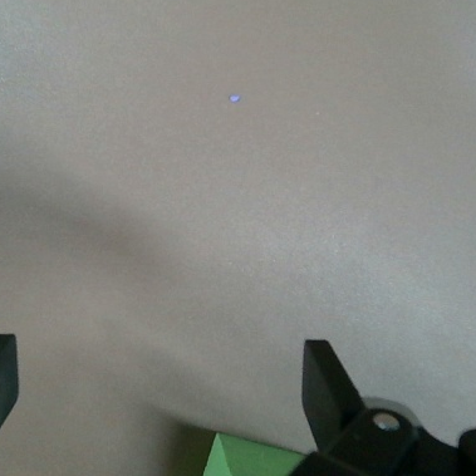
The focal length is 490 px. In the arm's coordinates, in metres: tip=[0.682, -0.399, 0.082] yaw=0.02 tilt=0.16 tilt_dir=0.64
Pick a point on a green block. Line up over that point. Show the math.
Green block: pixel (235, 456)
Spot straight below the gripper: (149, 301)
Offset right in the image ≈ 0.041 m
Offset up in the image ≈ -0.075 m
Image right, in the arm's axes = (cos(yaw), sin(yaw)) = (cos(0.02), sin(0.02)) = (1.000, 0.020)
Image up, in the arm's axes = (-sin(yaw), cos(yaw)) = (-0.020, 1.000)
Move = offset right × image right + offset up × image up = 0.041 × (1.000, 0.020) + (-0.075) × (-0.020, 1.000) = (0.043, -0.074) m
New position = tip + move = (0.682, -0.399) + (0.043, -0.074) = (0.725, -0.473) m
Distance to move = √(0.043² + (-0.074)²) = 0.086 m
Lined up to begin with (within 0.02 m)? 0.086 ≥ 0.02, so no
